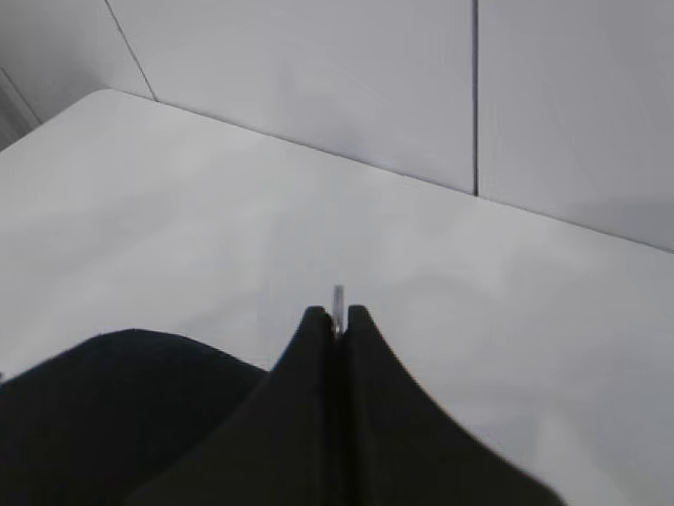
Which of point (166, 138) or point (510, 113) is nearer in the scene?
point (510, 113)

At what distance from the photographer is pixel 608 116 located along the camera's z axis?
30.5 centimetres

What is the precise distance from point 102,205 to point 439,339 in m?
0.362

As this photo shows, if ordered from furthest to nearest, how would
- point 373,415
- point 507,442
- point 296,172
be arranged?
point 296,172 → point 507,442 → point 373,415

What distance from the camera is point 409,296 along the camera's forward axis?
1.166ft

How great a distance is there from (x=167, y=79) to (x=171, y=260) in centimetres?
26.0

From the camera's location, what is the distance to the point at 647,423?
26.9 cm

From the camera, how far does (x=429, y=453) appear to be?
0.066 meters

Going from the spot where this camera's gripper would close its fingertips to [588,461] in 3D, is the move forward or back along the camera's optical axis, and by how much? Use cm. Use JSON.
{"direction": "forward", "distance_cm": 14.1}

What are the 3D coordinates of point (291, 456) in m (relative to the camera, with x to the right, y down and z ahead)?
(-0.006, 0.028, 0.065)

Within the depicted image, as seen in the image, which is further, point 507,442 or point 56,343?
point 56,343

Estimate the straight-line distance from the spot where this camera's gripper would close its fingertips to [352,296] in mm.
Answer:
246

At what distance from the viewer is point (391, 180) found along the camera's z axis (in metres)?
0.444

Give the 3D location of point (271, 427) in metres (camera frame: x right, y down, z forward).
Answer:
(-0.009, 0.027, 0.073)

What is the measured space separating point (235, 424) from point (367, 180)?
386 millimetres

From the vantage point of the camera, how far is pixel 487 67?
331mm

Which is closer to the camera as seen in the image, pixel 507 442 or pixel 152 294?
pixel 507 442

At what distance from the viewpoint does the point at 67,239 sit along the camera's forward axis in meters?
0.485

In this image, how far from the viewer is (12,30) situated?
2.510 ft

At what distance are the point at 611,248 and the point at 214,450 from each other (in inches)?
13.59

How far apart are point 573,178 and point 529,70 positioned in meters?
0.082

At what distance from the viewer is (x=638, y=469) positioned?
25.4 cm

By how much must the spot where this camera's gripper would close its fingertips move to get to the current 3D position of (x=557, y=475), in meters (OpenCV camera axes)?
(0.110, 0.096, 0.139)

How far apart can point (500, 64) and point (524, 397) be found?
20.0 centimetres

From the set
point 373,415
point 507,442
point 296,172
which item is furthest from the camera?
point 296,172

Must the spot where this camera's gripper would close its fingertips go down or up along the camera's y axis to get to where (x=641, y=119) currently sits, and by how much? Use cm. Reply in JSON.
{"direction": "up", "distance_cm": 9.0}

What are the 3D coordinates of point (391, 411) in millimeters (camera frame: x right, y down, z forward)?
(8, 26, 77)
